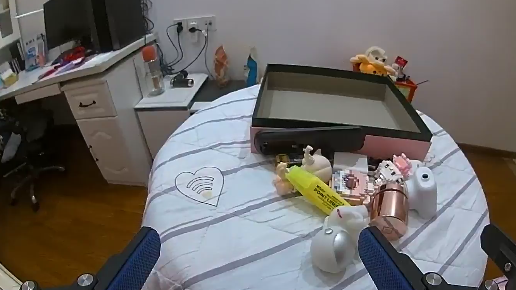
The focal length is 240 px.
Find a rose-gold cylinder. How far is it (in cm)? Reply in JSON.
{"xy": [389, 209], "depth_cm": 22.3}
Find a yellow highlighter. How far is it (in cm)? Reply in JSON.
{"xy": [306, 183], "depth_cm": 25.9}
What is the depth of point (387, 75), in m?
1.039
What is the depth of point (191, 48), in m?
1.217
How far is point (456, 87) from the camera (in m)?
1.160
